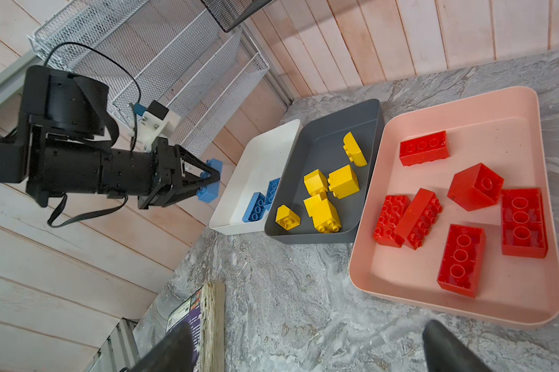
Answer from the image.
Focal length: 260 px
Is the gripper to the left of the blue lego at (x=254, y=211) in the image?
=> no
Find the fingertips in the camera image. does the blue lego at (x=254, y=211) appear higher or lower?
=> higher
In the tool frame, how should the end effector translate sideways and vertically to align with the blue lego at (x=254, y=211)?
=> 101 mm to the left; 185 mm down
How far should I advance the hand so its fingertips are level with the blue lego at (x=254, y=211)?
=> about 386 mm
